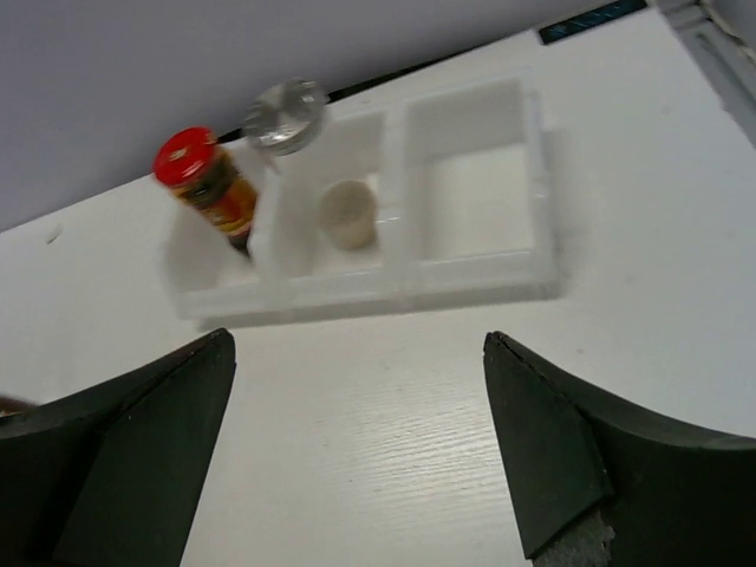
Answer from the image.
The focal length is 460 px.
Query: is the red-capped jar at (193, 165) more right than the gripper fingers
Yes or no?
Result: No
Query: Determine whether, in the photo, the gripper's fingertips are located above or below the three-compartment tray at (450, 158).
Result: The gripper's fingertips appear below the three-compartment tray at (450, 158) in the photo.
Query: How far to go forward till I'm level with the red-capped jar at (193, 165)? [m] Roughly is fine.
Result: 0.25 meters along the approach axis.
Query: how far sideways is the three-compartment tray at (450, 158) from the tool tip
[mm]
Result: Probably 78 millimeters to the right.
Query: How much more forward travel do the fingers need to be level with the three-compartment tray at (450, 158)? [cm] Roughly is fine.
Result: 32 centimeters along the approach axis.
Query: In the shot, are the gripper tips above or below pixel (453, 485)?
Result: The gripper tips appear above pixel (453, 485) in the shot.
